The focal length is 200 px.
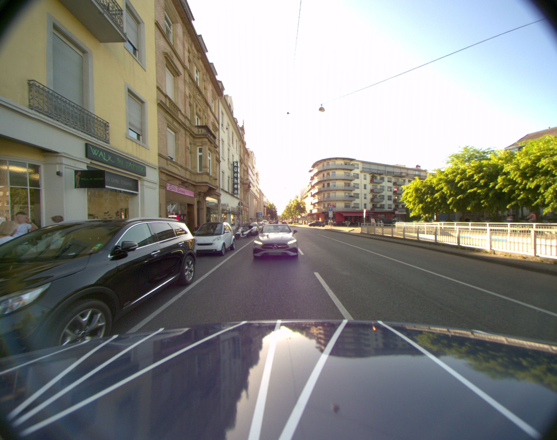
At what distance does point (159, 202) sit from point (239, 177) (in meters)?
23.7

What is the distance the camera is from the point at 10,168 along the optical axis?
6148 mm

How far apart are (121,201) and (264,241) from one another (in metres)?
8.53

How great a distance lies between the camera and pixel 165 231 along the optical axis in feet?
14.8

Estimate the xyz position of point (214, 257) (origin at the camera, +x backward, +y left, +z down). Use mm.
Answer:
(-9229, 3070, 1639)

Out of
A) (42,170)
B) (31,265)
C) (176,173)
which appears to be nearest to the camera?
(31,265)

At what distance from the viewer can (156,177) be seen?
10873 mm

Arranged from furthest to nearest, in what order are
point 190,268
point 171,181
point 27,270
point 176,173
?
1. point 176,173
2. point 171,181
3. point 190,268
4. point 27,270

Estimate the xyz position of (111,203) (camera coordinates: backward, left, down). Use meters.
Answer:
(-10.48, 9.02, -0.97)

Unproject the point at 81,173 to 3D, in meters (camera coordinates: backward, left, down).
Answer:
(-6.73, 6.83, -1.66)

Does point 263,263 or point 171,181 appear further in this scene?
point 171,181

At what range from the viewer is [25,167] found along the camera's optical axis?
5.75 metres

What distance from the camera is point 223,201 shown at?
2362 cm

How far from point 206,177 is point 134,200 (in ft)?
21.1

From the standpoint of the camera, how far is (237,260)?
27.5ft

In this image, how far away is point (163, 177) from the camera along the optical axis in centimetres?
1138

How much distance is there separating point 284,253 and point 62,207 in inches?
287

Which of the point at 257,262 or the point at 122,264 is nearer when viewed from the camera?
the point at 122,264

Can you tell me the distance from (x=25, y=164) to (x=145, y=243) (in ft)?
19.0

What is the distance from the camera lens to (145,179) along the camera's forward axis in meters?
9.98

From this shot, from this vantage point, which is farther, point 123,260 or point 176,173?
point 176,173

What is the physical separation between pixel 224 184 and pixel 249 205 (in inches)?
797

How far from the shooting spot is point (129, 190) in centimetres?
920
